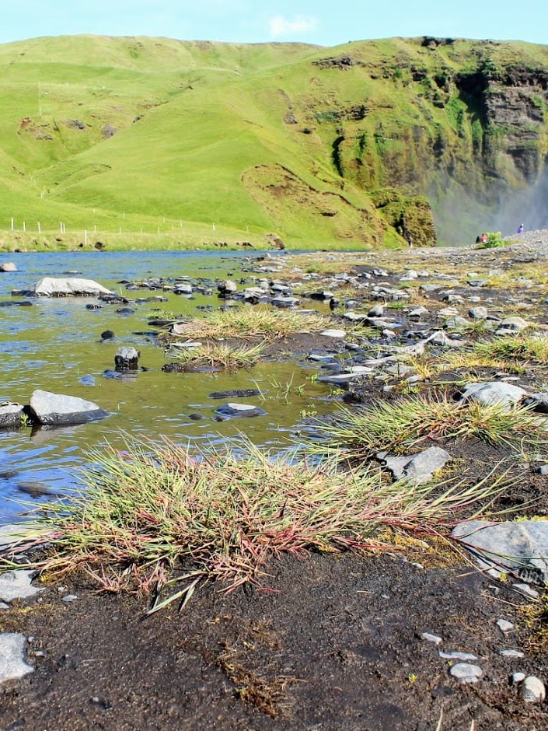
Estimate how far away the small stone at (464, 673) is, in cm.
338.1
